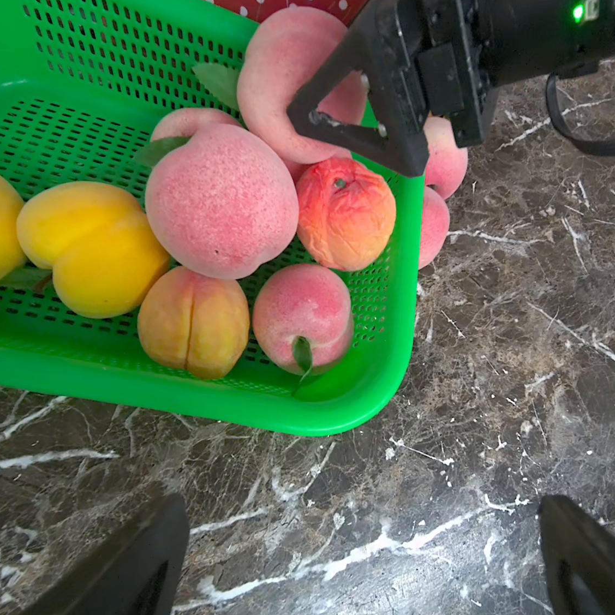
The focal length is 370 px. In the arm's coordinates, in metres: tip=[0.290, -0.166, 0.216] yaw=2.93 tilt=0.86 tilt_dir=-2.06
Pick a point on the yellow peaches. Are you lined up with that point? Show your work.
Yellow peaches: pixel (95, 244)
Where the gripper would land if lowered vertically: (278, 468)
Error right in the picture ≈ -0.122 m
Error up in the picture ≈ 0.122 m
Picture right, in the arm's axes = (cos(yaw), sin(yaw)) = (cos(2.93), sin(2.93)) = (-0.978, 0.210)
Picture up, in the arm's axes = (-sin(yaw), cos(yaw)) = (-0.210, -0.978)
Move = error right × picture right + error up × picture up = -0.122 × (-0.978, 0.210) + 0.122 × (-0.210, -0.978) = (0.094, -0.145) m
Goal = tip + move = (0.290, -0.166) + (0.094, -0.145) = (0.384, -0.311) m
Distance to move = √(0.094² + (-0.145)²) = 0.173 m
Lined up (within 0.02 m)? 0.173 ≥ 0.02, so no
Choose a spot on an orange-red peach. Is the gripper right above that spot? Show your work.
Orange-red peach: pixel (346, 216)
Where the gripper would land if lowered vertically: (278, 468)
Error right in the picture ≈ 0.023 m
Error up in the picture ≈ 0.147 m
Picture right, in the arm's axes = (cos(yaw), sin(yaw)) = (cos(2.93), sin(2.93)) = (-0.978, 0.210)
Picture up, in the arm's axes = (-sin(yaw), cos(yaw)) = (-0.210, -0.978)
Move = error right × picture right + error up × picture up = 0.023 × (-0.978, 0.210) + 0.147 × (-0.210, -0.978) = (-0.053, -0.139) m
Goal = tip + move = (0.290, -0.166) + (-0.053, -0.139) = (0.237, -0.305) m
Distance to move = √((-0.053)² + (-0.139)²) = 0.149 m
Lined up (within 0.02 m)? 0.149 ≥ 0.02, so no
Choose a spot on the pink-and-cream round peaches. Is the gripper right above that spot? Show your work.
Pink-and-cream round peaches: pixel (220, 206)
Where the gripper would land if lowered vertically: (278, 468)
Error right in the picture ≈ -0.051 m
Error up in the picture ≈ 0.125 m
Picture right, in the arm's axes = (cos(yaw), sin(yaw)) = (cos(2.93), sin(2.93)) = (-0.978, 0.210)
Picture up, in the arm's axes = (-sin(yaw), cos(yaw)) = (-0.210, -0.978)
Move = error right × picture right + error up × picture up = -0.051 × (-0.978, 0.210) + 0.125 × (-0.210, -0.978) = (0.024, -0.133) m
Goal = tip + move = (0.290, -0.166) + (0.024, -0.133) = (0.314, -0.299) m
Distance to move = √(0.024² + (-0.133)²) = 0.135 m
Lined up (within 0.02 m)? 0.135 ≥ 0.02, so no
